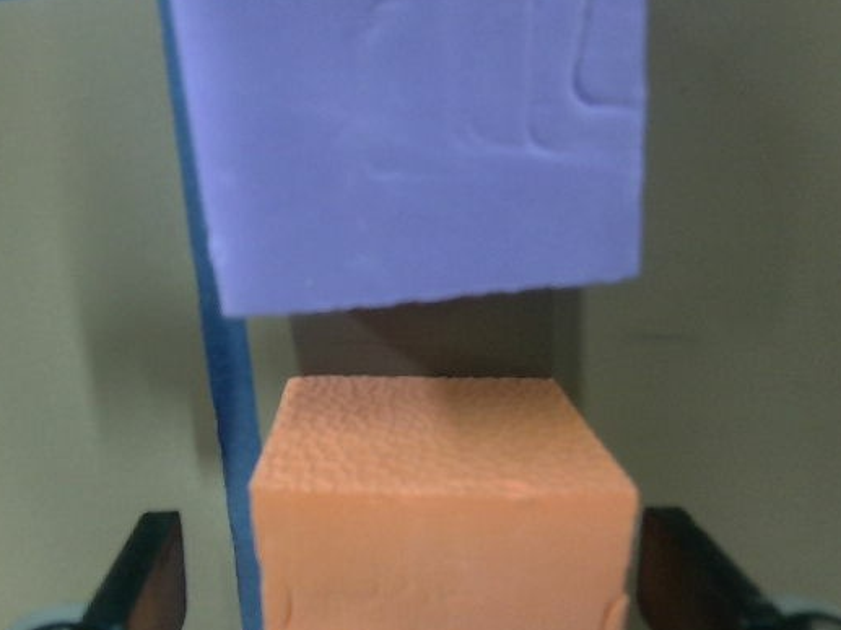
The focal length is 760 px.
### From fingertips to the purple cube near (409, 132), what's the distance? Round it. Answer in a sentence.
Measured at the fingertips, my distance to the purple cube near (409, 132) is 0.09 m.

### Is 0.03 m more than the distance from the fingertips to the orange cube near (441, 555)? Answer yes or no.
no

